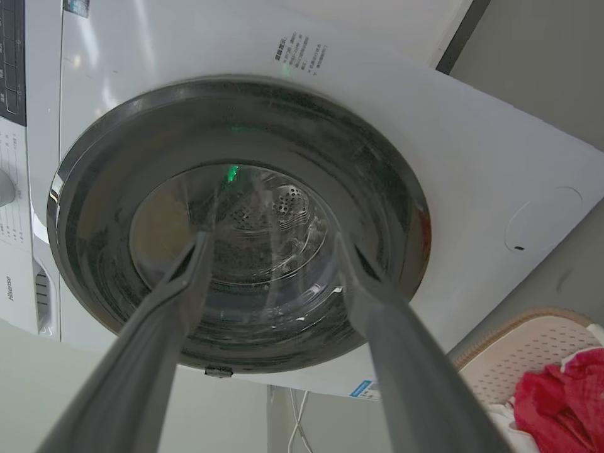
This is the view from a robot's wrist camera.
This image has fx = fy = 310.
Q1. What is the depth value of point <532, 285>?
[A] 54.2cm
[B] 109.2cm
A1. [A]

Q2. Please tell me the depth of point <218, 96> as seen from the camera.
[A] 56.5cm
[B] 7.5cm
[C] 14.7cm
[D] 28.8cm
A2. [D]

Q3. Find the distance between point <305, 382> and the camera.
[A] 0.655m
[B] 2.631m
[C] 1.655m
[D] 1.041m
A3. [A]

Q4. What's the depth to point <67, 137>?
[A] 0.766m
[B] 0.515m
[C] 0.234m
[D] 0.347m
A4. [D]

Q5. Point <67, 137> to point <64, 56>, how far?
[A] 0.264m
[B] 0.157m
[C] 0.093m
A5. [C]

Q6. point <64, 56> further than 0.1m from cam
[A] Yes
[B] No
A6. [A]

